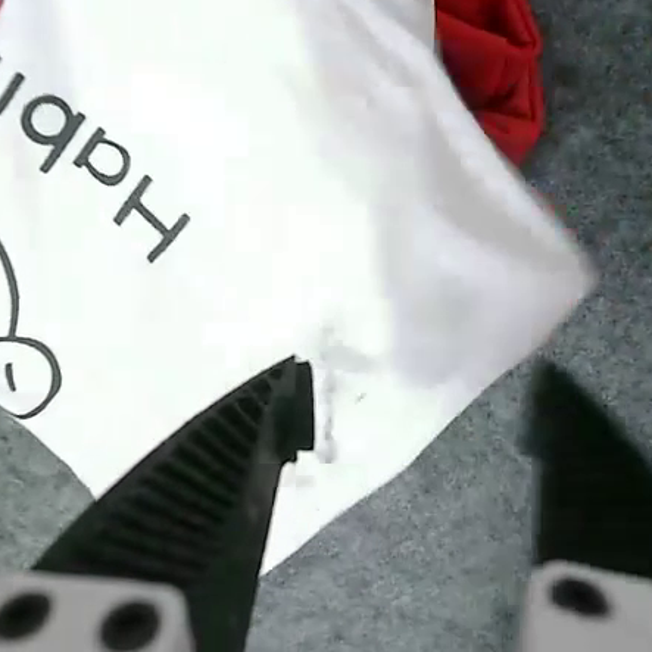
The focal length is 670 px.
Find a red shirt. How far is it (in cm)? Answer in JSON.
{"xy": [492, 34], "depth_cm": 16.0}
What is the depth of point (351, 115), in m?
0.165
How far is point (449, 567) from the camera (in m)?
0.259
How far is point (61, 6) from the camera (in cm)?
16.6
